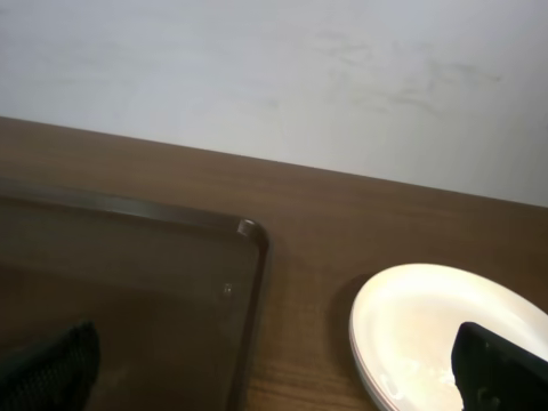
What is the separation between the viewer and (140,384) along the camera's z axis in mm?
256

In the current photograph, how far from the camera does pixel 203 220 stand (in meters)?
0.432

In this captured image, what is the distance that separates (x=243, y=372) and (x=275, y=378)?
24 mm

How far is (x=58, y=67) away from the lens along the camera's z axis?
1.955ft

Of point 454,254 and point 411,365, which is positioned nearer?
point 411,365

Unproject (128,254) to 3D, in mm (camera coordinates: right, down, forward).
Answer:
(-147, 49, 373)

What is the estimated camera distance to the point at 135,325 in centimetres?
29.7

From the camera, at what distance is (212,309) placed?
0.323m

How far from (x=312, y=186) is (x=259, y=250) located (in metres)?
0.194

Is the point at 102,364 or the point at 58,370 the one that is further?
the point at 102,364

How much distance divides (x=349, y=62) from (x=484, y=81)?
196 mm

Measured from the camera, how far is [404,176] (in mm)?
617

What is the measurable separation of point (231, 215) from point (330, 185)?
0.200 metres

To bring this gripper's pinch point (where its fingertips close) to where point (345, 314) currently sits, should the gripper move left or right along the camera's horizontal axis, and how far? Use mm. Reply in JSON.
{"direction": "right", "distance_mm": 66}

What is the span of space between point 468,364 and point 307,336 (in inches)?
9.36

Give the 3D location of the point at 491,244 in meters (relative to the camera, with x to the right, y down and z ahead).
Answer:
(0.286, 0.052, 0.483)

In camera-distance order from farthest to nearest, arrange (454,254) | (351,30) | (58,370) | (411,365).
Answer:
(351,30) → (454,254) → (411,365) → (58,370)

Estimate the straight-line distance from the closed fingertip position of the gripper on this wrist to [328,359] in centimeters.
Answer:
22.2

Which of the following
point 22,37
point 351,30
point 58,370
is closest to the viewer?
point 58,370

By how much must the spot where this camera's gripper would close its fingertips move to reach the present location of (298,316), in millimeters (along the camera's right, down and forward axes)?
(22, 64, 235)

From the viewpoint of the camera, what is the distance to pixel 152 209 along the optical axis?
43.3cm

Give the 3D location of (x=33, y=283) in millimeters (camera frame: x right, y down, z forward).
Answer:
(-211, 69, 323)

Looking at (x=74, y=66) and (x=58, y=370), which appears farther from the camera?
(x=74, y=66)

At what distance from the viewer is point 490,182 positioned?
0.603 m

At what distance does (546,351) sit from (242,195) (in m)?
0.365

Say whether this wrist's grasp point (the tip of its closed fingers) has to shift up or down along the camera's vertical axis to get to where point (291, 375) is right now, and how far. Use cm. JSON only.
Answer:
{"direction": "down", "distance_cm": 9.3}

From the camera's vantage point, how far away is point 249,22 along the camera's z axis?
1.745 feet
